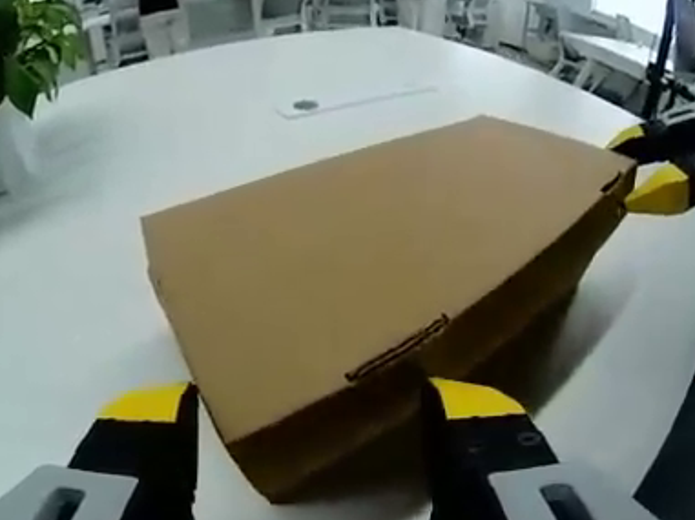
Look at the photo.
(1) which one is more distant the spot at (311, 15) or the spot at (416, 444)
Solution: spot at (311, 15)
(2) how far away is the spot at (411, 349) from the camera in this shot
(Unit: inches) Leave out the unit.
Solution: 4.6
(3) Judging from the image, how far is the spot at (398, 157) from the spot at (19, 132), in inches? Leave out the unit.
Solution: 19.2
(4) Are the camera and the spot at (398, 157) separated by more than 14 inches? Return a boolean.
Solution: False
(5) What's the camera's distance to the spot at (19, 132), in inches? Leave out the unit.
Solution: 13.8
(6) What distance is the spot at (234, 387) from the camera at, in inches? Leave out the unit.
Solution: 4.2
